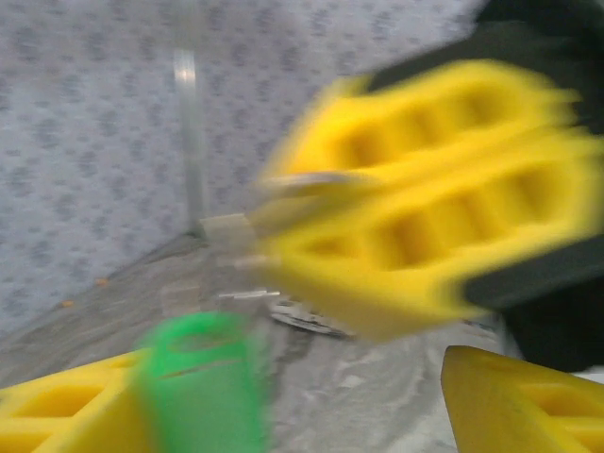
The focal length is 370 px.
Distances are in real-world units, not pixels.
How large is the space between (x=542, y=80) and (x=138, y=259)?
2.872 feet

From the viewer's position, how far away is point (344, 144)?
0.072 metres

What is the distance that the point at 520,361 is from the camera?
0.258ft

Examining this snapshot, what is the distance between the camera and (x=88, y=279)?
0.727 metres

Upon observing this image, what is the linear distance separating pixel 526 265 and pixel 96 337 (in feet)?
2.227

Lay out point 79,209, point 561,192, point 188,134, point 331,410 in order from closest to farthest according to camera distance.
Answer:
point 561,192, point 331,410, point 79,209, point 188,134

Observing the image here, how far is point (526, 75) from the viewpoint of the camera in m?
0.071

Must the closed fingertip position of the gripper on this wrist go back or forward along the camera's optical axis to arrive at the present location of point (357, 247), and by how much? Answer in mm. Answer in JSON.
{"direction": "back", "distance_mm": 29}

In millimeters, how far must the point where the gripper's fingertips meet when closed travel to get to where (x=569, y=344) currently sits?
70

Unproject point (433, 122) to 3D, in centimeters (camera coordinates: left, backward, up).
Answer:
(-2.4, -7.0, 2.0)

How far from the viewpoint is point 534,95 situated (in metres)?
0.068

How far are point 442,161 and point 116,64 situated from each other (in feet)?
2.533

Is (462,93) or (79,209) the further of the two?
(79,209)

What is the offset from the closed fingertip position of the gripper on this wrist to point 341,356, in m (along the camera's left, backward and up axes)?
(-0.054, -0.503, -0.173)

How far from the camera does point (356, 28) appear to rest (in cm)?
65.2

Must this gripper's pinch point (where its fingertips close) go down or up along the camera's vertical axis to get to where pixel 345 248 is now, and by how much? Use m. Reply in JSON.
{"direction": "up", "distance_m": 0.031}

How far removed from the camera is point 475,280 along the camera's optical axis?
0.060m

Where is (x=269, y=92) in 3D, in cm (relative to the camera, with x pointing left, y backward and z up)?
(7.7, -76.9, 27.9)

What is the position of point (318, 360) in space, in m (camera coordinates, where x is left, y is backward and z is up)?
(-0.019, -0.582, -0.211)

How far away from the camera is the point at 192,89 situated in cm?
82.6

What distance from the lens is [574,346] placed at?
97 mm

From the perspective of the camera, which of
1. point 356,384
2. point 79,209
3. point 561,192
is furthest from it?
point 79,209

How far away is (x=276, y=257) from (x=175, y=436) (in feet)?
0.149

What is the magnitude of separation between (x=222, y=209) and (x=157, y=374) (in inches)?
34.97

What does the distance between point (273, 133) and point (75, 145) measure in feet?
1.223

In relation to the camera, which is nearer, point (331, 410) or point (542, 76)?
point (542, 76)

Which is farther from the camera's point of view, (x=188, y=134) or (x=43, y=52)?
(x=188, y=134)
